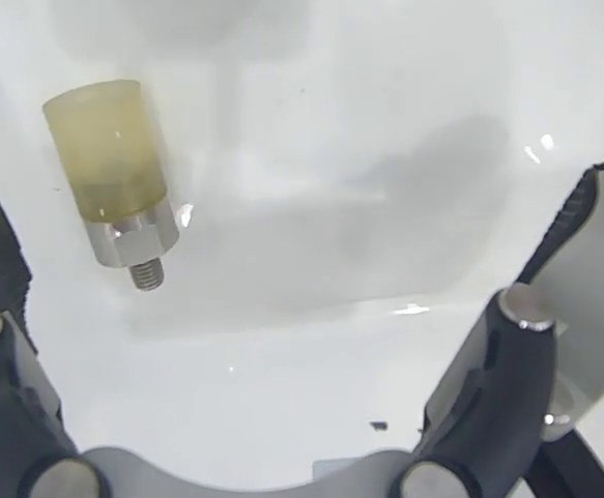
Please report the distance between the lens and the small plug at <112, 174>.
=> Around 125 mm.
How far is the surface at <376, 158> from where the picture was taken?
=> Around 143 mm.
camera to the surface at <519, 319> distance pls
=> Around 84 mm.
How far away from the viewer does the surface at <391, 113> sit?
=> Around 135 mm.
